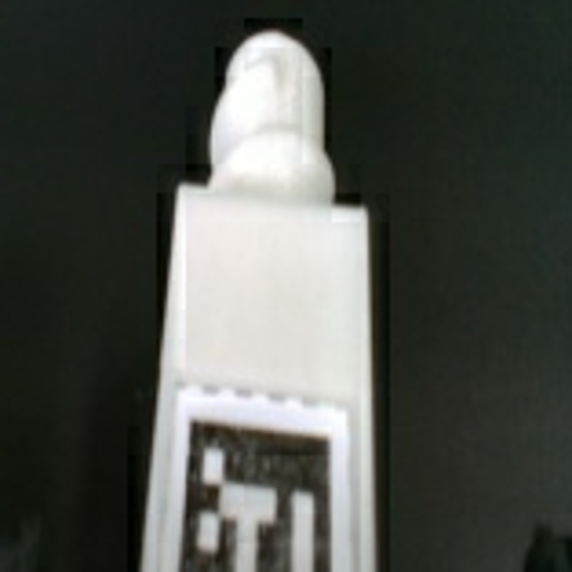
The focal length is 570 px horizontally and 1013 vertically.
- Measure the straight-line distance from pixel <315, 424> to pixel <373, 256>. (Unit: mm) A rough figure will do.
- about 51 mm
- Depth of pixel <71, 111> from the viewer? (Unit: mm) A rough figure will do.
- about 132 mm
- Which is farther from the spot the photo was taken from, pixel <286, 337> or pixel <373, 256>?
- pixel <373, 256>
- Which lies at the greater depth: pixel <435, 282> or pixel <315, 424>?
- pixel <435, 282>
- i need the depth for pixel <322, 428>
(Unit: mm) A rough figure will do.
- about 82 mm
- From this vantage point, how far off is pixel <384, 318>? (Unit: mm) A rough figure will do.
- about 124 mm
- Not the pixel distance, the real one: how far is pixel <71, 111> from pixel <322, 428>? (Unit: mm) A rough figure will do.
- about 82 mm
